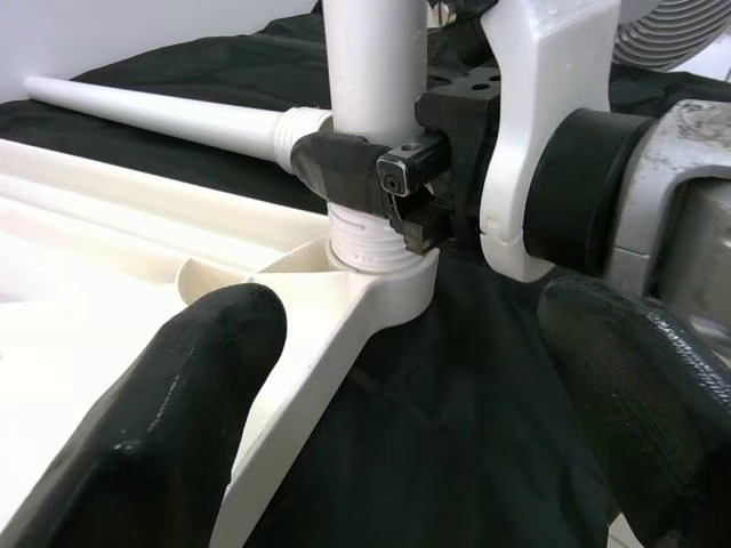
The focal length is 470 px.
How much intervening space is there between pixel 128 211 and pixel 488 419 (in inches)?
9.01

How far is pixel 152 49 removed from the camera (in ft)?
1.917

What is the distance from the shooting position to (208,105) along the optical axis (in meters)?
0.325

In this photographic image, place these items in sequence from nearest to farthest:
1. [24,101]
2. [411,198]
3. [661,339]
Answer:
[661,339] < [411,198] < [24,101]

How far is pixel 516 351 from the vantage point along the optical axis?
21.8cm

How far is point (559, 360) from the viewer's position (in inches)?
3.62

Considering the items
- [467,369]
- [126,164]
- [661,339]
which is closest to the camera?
[661,339]

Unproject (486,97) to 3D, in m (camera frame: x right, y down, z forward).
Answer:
(0.032, -0.047, 0.125)

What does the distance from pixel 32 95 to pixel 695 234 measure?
0.567 meters

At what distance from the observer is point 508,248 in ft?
0.436

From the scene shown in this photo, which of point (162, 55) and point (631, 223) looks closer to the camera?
point (631, 223)

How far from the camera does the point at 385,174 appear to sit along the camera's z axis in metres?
0.141

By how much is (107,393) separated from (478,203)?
10.6cm

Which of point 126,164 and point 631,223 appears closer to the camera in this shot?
point 631,223

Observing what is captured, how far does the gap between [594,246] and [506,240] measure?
0.077 ft

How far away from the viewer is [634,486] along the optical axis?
0.226 ft

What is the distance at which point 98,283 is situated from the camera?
0.247 meters

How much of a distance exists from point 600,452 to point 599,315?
23 mm

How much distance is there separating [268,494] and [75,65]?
57.0 centimetres

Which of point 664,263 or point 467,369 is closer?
point 664,263

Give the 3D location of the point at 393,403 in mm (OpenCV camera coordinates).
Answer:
(11, 56, 198)

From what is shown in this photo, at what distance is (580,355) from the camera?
0.272 feet

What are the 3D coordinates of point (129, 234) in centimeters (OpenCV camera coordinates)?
(-13.3, -2.1, 25.9)
